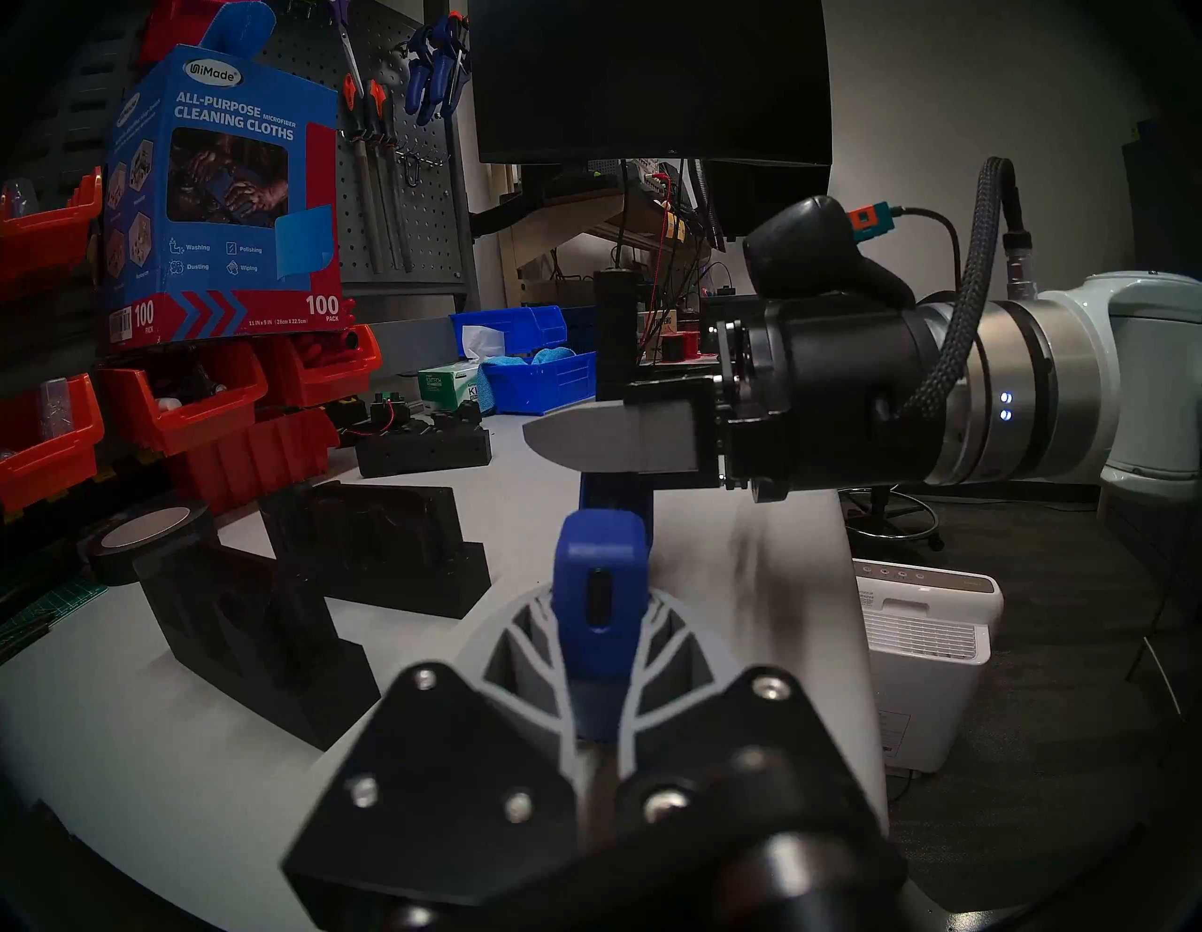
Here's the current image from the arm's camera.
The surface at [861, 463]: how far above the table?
81 mm

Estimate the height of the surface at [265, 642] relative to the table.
45 mm

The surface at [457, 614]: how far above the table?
0 mm

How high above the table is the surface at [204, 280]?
201 mm

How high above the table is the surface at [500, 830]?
77 mm

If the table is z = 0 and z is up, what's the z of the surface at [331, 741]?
0 mm

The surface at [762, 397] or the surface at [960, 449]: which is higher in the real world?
the surface at [762, 397]

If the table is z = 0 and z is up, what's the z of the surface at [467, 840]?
77 mm

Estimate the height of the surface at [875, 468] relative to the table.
79 mm

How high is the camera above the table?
136 mm

